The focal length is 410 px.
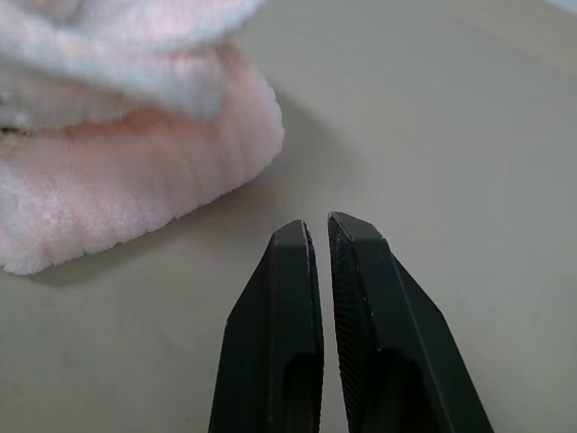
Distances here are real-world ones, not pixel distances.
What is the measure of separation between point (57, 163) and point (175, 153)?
0.041 metres

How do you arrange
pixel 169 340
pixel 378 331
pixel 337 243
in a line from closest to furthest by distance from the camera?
pixel 378 331 < pixel 337 243 < pixel 169 340

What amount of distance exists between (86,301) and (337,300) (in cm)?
10.5

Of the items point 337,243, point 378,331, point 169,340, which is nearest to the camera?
point 378,331

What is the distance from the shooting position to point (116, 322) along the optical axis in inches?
5.53

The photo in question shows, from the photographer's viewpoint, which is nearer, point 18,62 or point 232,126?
point 18,62

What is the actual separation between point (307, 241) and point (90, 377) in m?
0.093

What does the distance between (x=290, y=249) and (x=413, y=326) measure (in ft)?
0.085

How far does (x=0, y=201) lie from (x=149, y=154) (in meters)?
0.053

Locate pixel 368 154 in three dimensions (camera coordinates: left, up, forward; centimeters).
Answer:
(-4.5, 3.5, 22.7)

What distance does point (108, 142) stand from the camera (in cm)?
14.2

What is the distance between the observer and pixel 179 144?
15.1 centimetres

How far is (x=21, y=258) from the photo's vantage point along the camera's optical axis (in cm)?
13.7

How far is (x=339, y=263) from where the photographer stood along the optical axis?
3.25 inches

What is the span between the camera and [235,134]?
0.162 meters

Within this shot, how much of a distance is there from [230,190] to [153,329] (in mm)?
66

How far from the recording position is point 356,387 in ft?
0.220

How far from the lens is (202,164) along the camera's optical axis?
0.516 feet

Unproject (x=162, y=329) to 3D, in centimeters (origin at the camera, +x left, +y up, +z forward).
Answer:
(4.4, -3.9, 14.0)

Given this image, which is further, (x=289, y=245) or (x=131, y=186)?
(x=131, y=186)

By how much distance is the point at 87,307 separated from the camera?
0.143m

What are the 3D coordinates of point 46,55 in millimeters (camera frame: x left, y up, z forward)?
(51, 34, 82)

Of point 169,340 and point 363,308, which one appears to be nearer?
point 363,308
